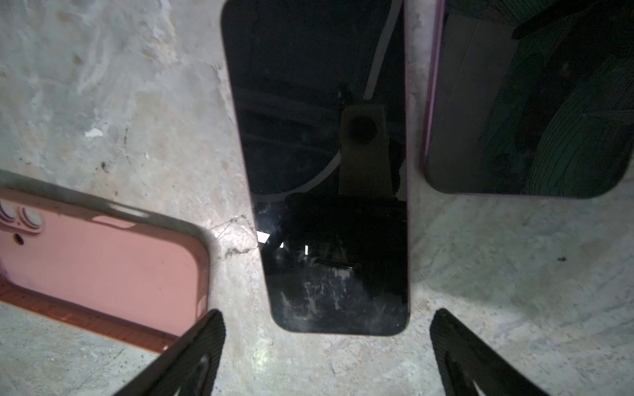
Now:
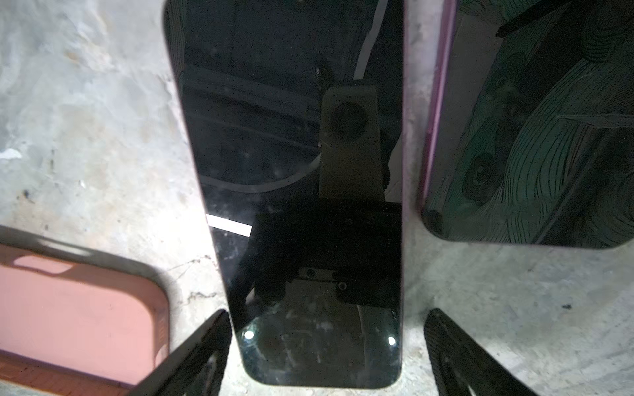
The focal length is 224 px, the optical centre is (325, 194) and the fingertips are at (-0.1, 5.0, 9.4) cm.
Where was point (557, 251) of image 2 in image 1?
[548, 205]
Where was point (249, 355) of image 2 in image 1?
[276, 302]
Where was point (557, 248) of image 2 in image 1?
[548, 201]
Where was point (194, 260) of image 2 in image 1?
[232, 220]
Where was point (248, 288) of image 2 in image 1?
[276, 244]
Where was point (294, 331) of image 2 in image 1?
[315, 279]
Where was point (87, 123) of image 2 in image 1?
[154, 106]
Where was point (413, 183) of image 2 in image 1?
[417, 147]
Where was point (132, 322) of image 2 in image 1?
[180, 275]
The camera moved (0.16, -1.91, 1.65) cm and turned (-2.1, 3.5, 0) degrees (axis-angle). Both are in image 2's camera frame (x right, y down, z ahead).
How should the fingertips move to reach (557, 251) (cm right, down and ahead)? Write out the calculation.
In image 1: (548, 205)
Lens distortion: small
With the camera's turn undone = (548, 205) rotated by (2.1, -3.5, 0) degrees = (522, 196)
Shift in y = 196 - 251 = -55 px
Pixels from centre = 196 - 194 = 2 px
Depth = (focal length * move down - pixels from centre * move ahead) / shift = (224 * (-1.91) - 2 * 1.65) / (-55) = (-427.84 - 3.3) / (-55) = -431.14 / (-55) = 7.8 cm
Right of the camera = (x - centre x) * depth / focal length = (557 - 325) * 7.8 / 224 = 8.1 cm
Down from the camera = (y - centre y) * depth / focal length = (251 - 194) * 7.8 / 224 = 2.0 cm
Offset = (right, down, depth) - fingertips = (8.1, 2.0, 7.8) - (-0.1, 5.0, 9.4) = (8.2, -3.0, -1.6) cm
If I closed now, would that point be between the fingertips? no
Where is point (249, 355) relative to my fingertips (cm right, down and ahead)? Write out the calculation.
In image 1: (276, 302)
Lens distortion: small
With the camera's turn undone = (276, 302) rotated by (2.1, -3.5, 0) degrees = (262, 294)
Shift in y = 294 - 355 = -61 px
Pixels from centre = 294 - 194 = 100 px
Depth = (focal length * move down - pixels from centre * move ahead) / shift = (224 * (-1.91) - 100 * 1.65) / (-61) = (-427.84 - 165) / (-61) = -592.84 / (-61) = 9.7 cm
Right of the camera ≈ -3.4 cm
Down from the camera ≈ 6.6 cm
Offset = (right, down, depth) - fingertips = (-3.4, 6.6, 9.7) - (-0.1, 5.0, 9.4) = (-3.3, 1.6, 0.3) cm
If I closed now, would that point be between the fingertips? maybe
